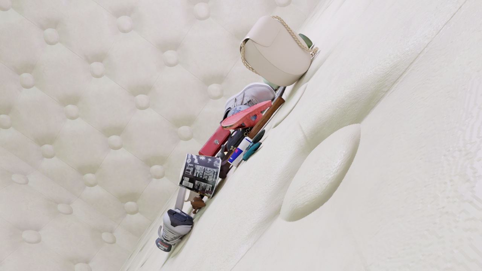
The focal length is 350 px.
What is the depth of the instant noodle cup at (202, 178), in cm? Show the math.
Edge pixels: (217, 157), (204, 196)
Actual size parallel to the image plane ≈ 12.9 cm
Size in pixels = √((217 - 204)² + (196 - 157)²) = 41 px
Depth = focal length · actual size / size in pixels = 350 · 12.9 / 41 = 110.1 cm
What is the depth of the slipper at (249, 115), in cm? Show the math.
Edge pixels: (221, 125), (271, 103)
Actual size parallel to the image plane ≈ 18.7 cm
Size in pixels = √((271 - 221)² + (125 - 103)²) = 55 px
Depth = focal length · actual size / size in pixels = 350 · 18.7 / 55 = 119.0 cm
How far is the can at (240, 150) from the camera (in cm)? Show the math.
Edge pixels: (250, 138), (231, 164)
Actual size parallel to the image plane ≈ 9.7 cm
Size in pixels = √((250 - 231)² + (164 - 138)²) = 32 px
Depth = focal length · actual size / size in pixels = 350 · 9.7 / 32 = 106.1 cm
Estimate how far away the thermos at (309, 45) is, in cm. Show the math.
Edge pixels: (308, 37), (270, 86)
Actual size parallel to the image plane ≈ 23.7 cm
Size in pixels = √((308 - 270)² + (86 - 37)²) = 62 px
Depth = focal length · actual size / size in pixels = 350 · 23.7 / 62 = 133.8 cm
